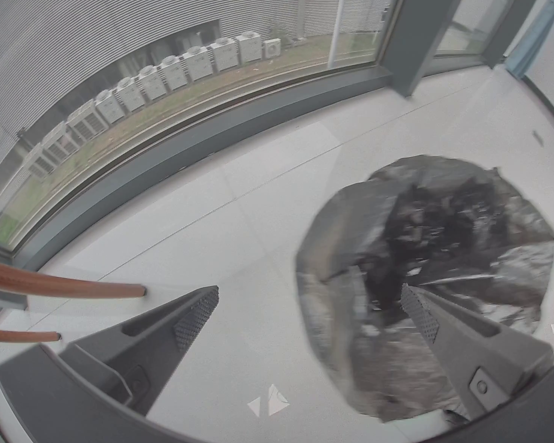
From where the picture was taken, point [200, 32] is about 0.275 m away.
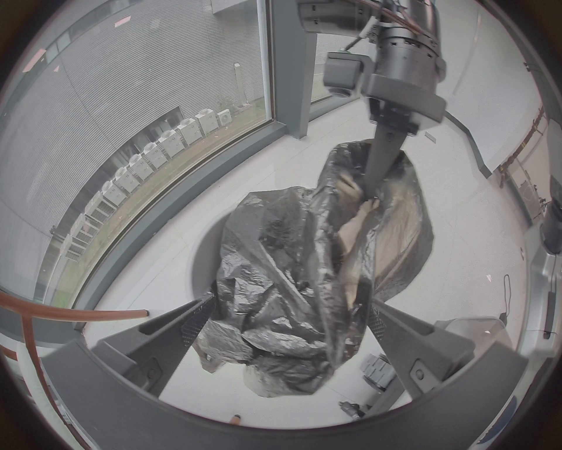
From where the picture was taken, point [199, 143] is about 0.510 m away.
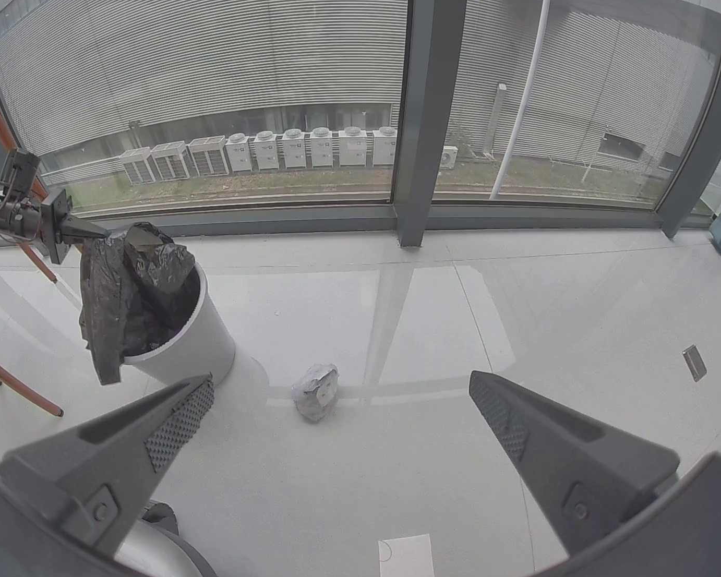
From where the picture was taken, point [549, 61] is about 0.525 m away.
